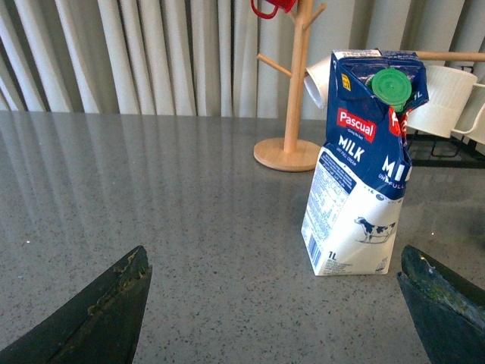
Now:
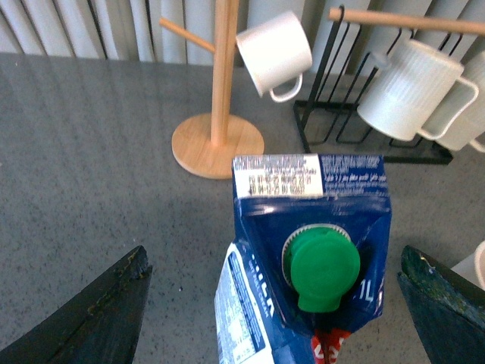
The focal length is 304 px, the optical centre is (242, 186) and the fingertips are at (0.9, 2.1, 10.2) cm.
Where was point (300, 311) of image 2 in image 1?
[381, 103]
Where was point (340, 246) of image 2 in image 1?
[398, 75]
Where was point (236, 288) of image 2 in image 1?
[328, 170]
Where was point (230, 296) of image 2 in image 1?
[323, 182]
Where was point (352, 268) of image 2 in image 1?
[407, 86]
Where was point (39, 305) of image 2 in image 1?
[169, 227]
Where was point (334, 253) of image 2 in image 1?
[395, 78]
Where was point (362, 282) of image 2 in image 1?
[414, 95]
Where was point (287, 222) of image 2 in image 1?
[366, 69]
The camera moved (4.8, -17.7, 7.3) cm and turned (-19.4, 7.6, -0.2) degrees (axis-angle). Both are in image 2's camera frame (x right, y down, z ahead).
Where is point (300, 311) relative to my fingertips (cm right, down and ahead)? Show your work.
Match in image 1: (381, 103)
Lens distortion: small
Without the rotation = (381, 103) rotated by (19.4, -7.6, 0.2) degrees = (353, -15)
Parallax in y = -15 - 311 = -326 px
Pixels from centre = -15 - 186 = -201 px
Depth = (focal length * move down - pixels from centre * move ahead) / parallax = (304 * (-17.7) - (-201) * 7.3) / (-326) = (-5380.8 - (-1467.3)) / (-326) = -3913.5 / (-326) = 12.0 cm
Right of the camera = (x - centre x) * depth / focal length = (300 - 242) * 12.0 / 304 = 2.3 cm
Down from the camera = (y - centre y) * depth / focal length = (311 - 186) * 12.0 / 304 = 4.9 cm
From the fingertips = (right, down, depth) - fingertips = (2.3, 4.9, 12.0) - (0.9, 2.1, 10.2) = (1.4, 2.8, 1.8) cm
Between the fingers? no
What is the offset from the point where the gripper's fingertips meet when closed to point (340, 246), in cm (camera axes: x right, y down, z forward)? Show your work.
Match in image 1: (398, 75)
Lens distortion: small
Without the rotation = (398, 75) rotated by (19.4, -7.6, 0.2) degrees = (376, -51)
Parallax in y = -51 - 246 = -297 px
Pixels from centre = -51 - 186 = -237 px
Depth = (focal length * move down - pixels from centre * move ahead) / parallax = (304 * (-17.7) - (-237) * 7.3) / (-297) = (-5380.8 - (-1730.1)) / (-297) = -3650.7 / (-297) = 12.3 cm
Right of the camera = (x - centre x) * depth / focal length = (340 - 242) * 12.3 / 304 = 4.0 cm
Down from the camera = (y - centre y) * depth / focal length = (246 - 186) * 12.3 / 304 = 2.4 cm
From the fingertips = (right, down, depth) - fingertips = (4.0, 2.4, 12.3) - (0.9, 2.1, 10.2) = (3.1, 0.3, 2.1) cm
Between the fingers? no
